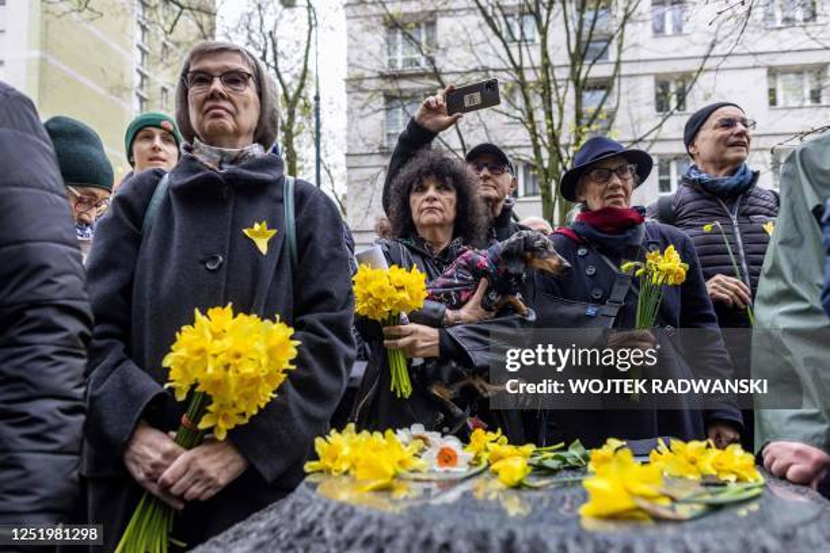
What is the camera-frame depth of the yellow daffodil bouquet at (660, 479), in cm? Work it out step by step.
Edge pixels: (583, 479), (764, 479)
Actual size across the view ≈ 27.5 cm
Size in pixels = 764 - 583 = 181 px
Focal length ≈ 710 px
Depth = focal length * actual size / size in pixels = 710 * 27.5 / 181 = 107.9 cm
